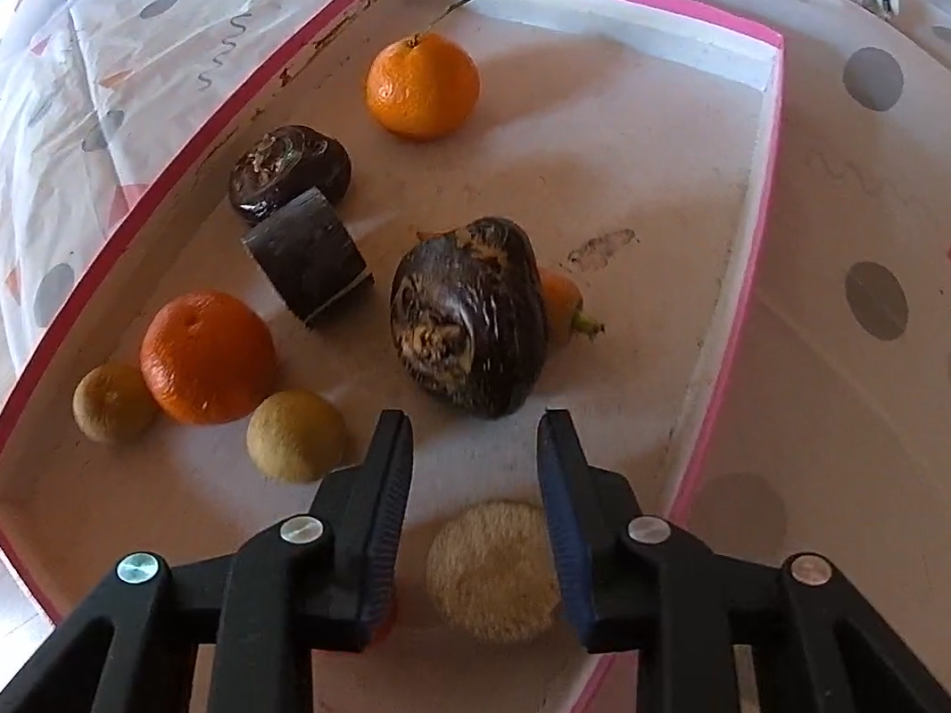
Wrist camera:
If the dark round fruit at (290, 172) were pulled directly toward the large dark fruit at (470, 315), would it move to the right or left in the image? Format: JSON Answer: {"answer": "right"}
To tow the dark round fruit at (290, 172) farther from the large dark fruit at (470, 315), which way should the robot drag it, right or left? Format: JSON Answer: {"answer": "left"}
